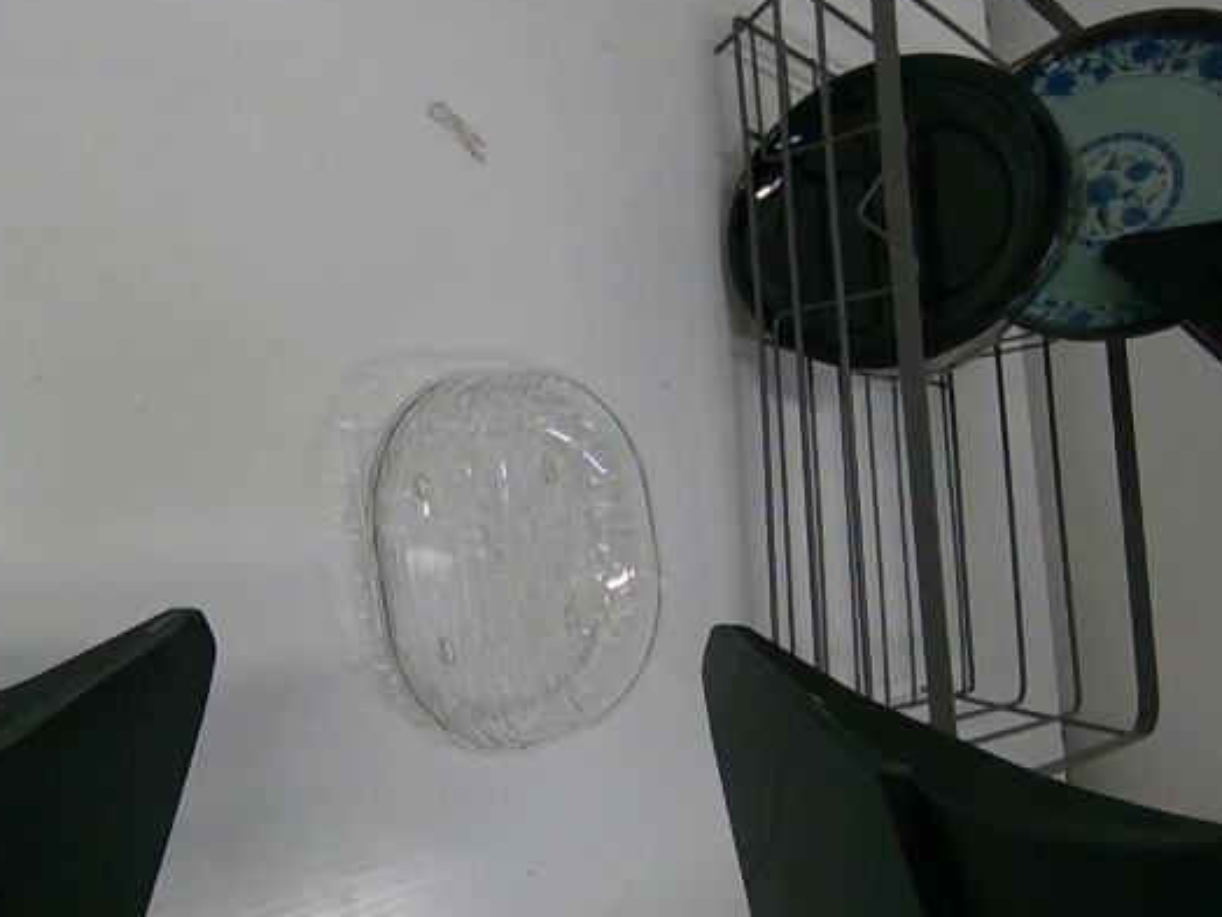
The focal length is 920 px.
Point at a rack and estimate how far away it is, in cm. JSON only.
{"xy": [880, 593], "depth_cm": 54.2}
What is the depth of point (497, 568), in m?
0.362
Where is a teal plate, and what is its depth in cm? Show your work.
Position in the image: (1139, 87)
Endpoints: (1123, 337), (1129, 18)
Size in the image = sqrt((1129 - 1123)^2 + (337 - 18)^2) = 319 px
Actual size ≈ 14.3 cm
Depth = focal length * actual size / size in the image = 920 * 14.3 / 319 = 41.2 cm
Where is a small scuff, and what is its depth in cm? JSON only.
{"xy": [446, 117], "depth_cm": 36.5}
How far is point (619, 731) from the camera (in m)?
0.398
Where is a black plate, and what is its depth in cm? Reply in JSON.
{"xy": [994, 187], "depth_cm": 40.6}
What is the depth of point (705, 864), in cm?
42.8
